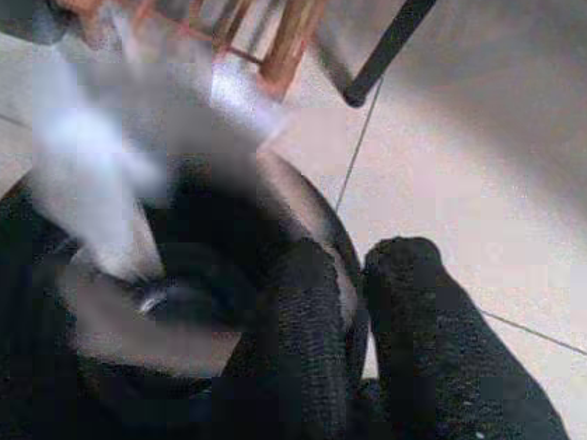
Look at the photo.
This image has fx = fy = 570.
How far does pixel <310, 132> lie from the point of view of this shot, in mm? 678
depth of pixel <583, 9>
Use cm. 82.8
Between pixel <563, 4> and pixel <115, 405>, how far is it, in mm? 800
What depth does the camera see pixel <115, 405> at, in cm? 53.9
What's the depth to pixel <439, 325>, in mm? 65
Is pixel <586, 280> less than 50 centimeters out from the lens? No.
